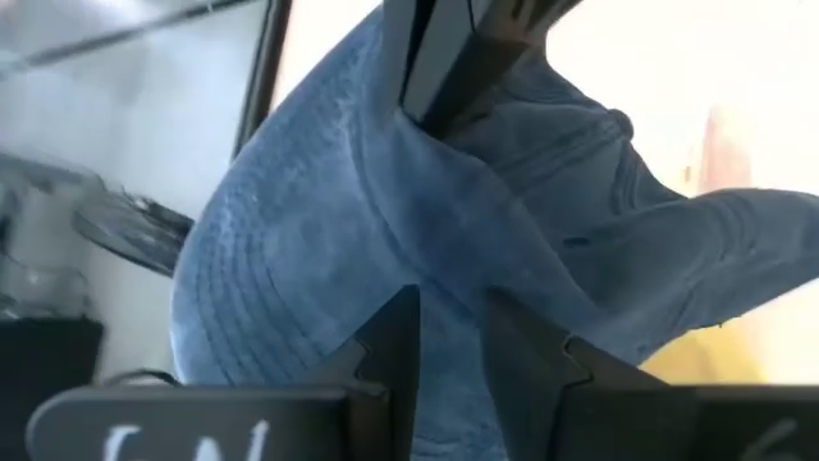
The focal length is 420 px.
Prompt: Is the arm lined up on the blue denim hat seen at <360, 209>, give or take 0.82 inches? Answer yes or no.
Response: No

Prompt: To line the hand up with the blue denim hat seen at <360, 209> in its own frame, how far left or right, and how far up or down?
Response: 0.9 inches to the left and 0.9 inches up

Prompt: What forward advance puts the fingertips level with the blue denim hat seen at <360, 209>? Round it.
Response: 1 centimeter

